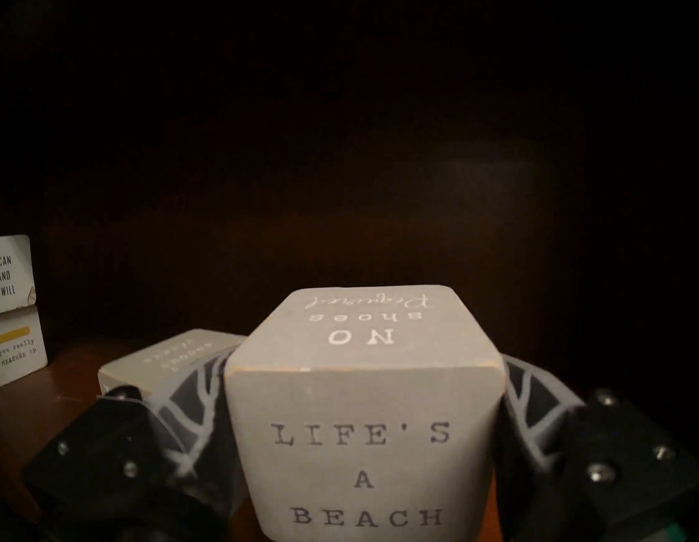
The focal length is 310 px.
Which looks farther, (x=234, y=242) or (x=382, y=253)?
(x=234, y=242)

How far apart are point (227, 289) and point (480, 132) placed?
1.145ft

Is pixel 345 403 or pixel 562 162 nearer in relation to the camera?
pixel 345 403

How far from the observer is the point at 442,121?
293 millimetres

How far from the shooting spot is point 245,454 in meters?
0.083

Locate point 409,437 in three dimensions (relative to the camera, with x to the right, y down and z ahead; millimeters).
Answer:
(16, 45, 78)

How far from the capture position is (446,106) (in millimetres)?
289

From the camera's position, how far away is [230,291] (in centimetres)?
39.4

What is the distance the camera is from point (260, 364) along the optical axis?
0.079 m

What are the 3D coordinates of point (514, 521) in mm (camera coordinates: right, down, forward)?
(40, 62, 62)

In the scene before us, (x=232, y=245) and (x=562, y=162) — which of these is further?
(x=232, y=245)

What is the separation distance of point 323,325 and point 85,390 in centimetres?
30.2

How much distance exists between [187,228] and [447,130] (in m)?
0.344

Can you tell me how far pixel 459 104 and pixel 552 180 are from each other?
119 millimetres

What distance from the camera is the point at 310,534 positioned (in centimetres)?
8.7

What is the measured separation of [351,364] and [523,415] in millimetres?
45

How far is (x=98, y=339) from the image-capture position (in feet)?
1.264

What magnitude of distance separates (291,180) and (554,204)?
0.282 m

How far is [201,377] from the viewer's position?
0.082m

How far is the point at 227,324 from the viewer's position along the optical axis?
403mm

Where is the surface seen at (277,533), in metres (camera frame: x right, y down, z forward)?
(-0.024, 0.087, 0.089)

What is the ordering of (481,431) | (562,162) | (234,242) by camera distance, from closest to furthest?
(481,431), (562,162), (234,242)

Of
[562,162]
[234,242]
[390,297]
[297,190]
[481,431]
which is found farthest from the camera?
[234,242]
